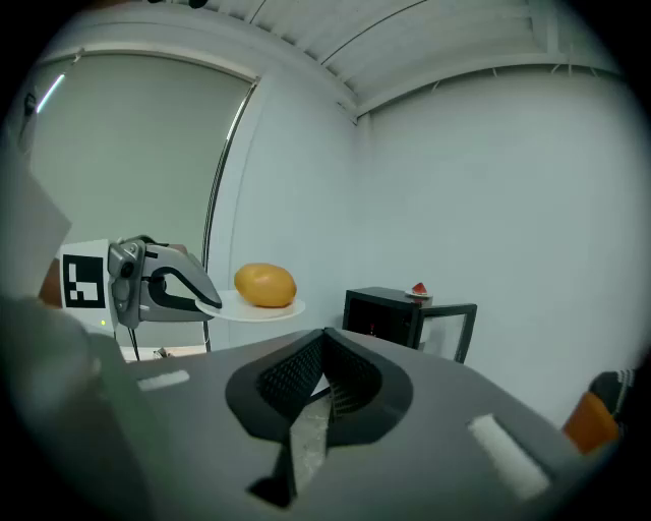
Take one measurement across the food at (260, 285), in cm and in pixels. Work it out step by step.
Actual span ≈ 8.5 cm
Edges: (235, 285), (296, 285)
Span in the image = 296 − 235 = 61 px
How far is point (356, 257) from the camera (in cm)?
127.7
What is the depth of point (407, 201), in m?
1.041
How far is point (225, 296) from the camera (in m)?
0.213
